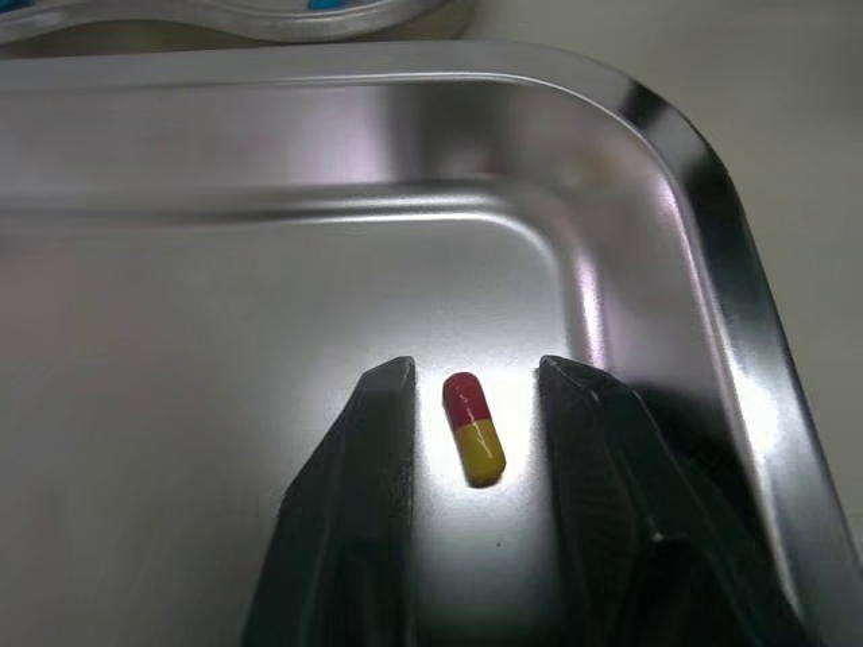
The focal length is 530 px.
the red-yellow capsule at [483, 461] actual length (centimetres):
2.1
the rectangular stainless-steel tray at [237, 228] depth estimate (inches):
4.9
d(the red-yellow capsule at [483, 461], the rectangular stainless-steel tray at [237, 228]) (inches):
3.1
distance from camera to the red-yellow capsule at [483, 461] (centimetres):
9.5
